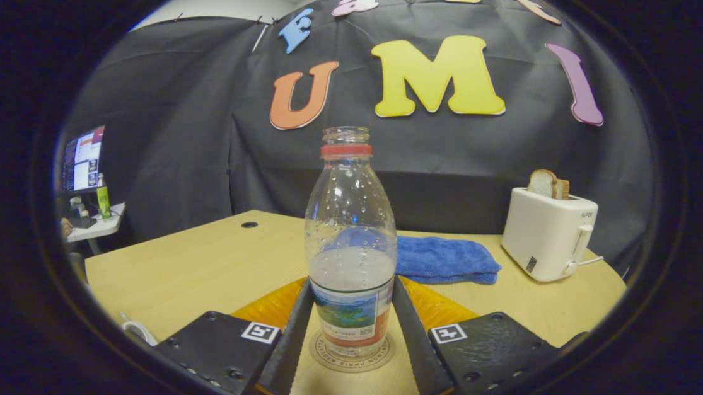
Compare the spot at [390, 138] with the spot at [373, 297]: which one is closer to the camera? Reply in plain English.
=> The spot at [373, 297].
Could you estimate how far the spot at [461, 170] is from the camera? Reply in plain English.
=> Around 44.5 cm.
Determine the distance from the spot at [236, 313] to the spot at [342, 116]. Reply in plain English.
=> I get 64.3 cm.
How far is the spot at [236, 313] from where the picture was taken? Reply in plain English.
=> The depth is 7.7 cm.
